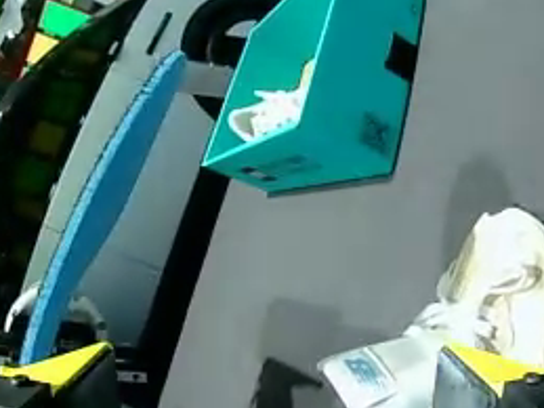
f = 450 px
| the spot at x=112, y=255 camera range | 248.8 cm. |
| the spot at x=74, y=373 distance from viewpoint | 8.8 cm. |
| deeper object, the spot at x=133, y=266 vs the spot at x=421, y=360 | The spot at x=133, y=266. |
